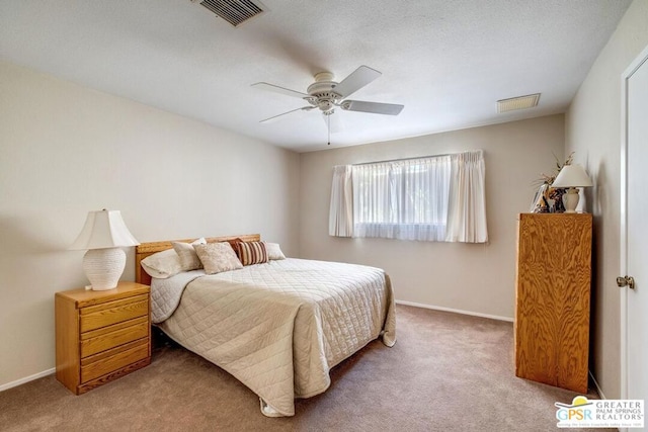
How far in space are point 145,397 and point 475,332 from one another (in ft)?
10.6

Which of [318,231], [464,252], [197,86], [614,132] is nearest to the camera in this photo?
[614,132]

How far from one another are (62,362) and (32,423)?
1.78 feet

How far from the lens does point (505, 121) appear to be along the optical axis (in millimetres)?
3588

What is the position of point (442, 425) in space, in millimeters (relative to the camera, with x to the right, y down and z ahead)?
(746, 1313, 1812)

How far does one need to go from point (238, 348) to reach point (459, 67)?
9.20 feet

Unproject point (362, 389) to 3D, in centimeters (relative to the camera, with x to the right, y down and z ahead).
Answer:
(30, 132, 220)

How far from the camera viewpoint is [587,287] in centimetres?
212

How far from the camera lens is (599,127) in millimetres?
2129

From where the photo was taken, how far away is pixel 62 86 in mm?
2512

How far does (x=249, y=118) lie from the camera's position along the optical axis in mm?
3541

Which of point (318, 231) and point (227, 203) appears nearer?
point (227, 203)

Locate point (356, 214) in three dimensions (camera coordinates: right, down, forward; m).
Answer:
(0.54, -0.02, 4.72)

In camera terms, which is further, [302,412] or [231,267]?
[231,267]

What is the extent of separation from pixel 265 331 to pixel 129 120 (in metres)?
2.55

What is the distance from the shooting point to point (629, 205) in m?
1.65

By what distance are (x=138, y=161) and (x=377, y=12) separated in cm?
272

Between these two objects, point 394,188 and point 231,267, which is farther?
point 394,188

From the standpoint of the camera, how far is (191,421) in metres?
1.84

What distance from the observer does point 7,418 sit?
188cm

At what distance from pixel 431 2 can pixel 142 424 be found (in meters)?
3.04

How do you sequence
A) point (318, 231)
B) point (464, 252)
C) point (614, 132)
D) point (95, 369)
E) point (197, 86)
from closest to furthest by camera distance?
point (614, 132) → point (95, 369) → point (197, 86) → point (464, 252) → point (318, 231)

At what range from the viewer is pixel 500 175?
11.9 feet
